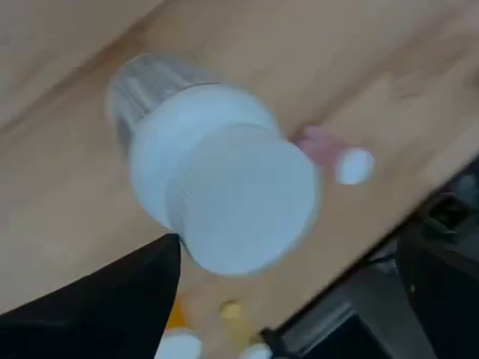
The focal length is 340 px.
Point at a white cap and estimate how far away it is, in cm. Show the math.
Location: (355, 167)
Edge pixels: (355, 148), (355, 184)
Size in pixels = 184 - 148 = 36 px
True size: about 2.6 cm
Depth = focal length * true size / size in pixels = 340 * 2.6 / 36 = 24.6 cm
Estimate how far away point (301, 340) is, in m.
0.427
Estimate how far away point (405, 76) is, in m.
0.298
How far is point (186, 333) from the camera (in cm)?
23.0
